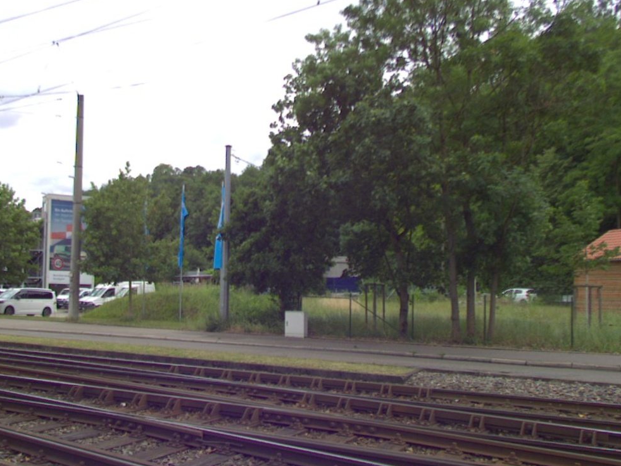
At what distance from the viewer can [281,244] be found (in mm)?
24739

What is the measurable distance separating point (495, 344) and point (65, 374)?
14.7 meters

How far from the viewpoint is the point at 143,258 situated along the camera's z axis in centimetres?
3068

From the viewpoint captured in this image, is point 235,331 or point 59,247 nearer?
point 235,331

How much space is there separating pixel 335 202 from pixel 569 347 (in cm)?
829

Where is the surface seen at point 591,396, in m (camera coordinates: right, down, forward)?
(4.31, 2.51, 10.66)

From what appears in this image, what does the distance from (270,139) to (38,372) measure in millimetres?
17094

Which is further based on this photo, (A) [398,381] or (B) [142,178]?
(B) [142,178]

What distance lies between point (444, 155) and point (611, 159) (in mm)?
36039

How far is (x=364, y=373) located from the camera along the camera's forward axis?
1185 centimetres

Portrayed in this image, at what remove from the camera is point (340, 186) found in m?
21.0

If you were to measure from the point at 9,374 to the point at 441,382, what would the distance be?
310 inches

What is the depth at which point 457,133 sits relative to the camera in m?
22.6

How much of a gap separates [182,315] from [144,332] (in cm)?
602

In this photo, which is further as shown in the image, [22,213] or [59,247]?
[59,247]

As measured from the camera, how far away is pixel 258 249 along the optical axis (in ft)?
82.8

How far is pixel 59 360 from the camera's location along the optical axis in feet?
44.9

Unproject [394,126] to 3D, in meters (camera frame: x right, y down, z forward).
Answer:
(2.27, -2.89, 18.53)

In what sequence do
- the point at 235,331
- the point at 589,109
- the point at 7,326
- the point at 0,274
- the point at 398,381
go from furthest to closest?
1. the point at 0,274
2. the point at 7,326
3. the point at 235,331
4. the point at 589,109
5. the point at 398,381

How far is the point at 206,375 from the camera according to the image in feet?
39.1

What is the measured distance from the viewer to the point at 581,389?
11.1 meters

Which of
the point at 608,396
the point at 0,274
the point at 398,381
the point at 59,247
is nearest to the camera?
the point at 608,396

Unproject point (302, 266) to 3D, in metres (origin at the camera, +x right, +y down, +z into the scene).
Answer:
(-0.38, 1.39, 26.72)
